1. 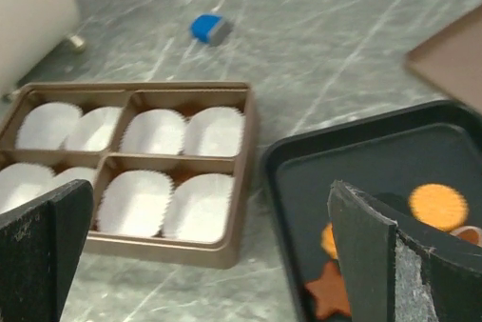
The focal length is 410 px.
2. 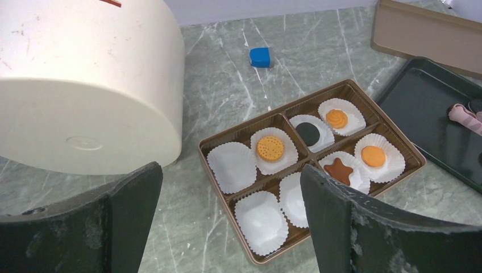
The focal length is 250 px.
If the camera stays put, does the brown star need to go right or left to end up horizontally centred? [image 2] left
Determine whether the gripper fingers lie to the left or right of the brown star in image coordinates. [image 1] left
